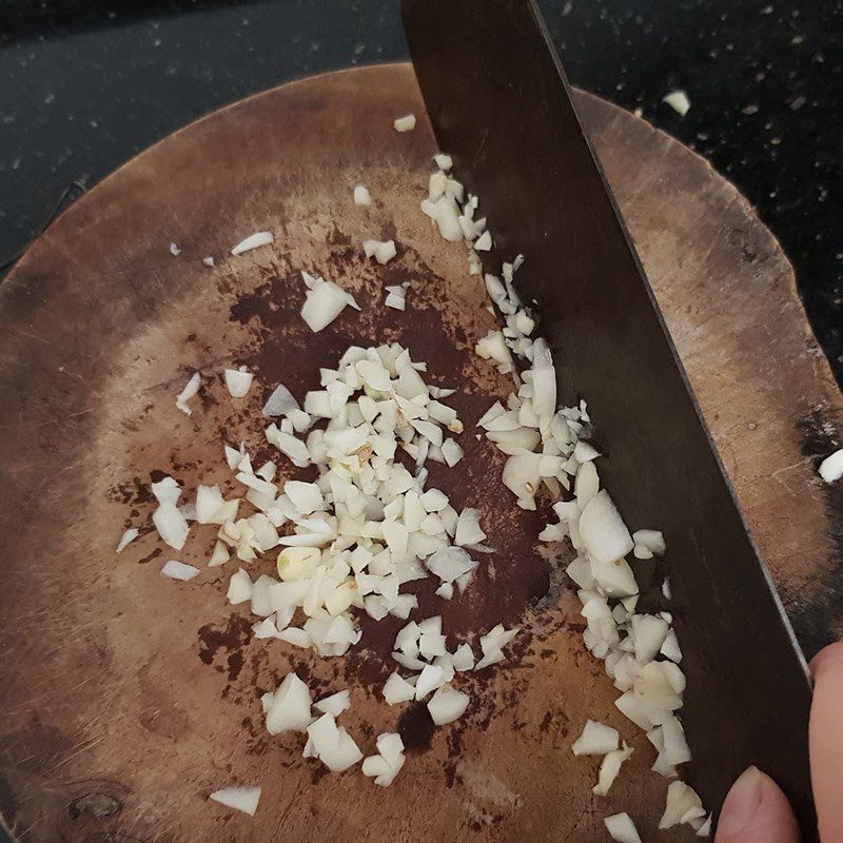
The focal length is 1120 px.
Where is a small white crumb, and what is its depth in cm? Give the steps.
Location: (238, 799)
Edge pixels: (210, 795), (258, 801)
Apparent span = √((258 − 210)² + (801 − 795)²) = 48 px
Physical span ≈ 1.1 cm
Depth = focal length × physical span / apparent span = 1120 × 1.1 / 48 = 25.7 cm
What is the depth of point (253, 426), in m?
0.275
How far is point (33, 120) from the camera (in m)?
0.326
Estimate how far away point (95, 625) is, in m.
0.258
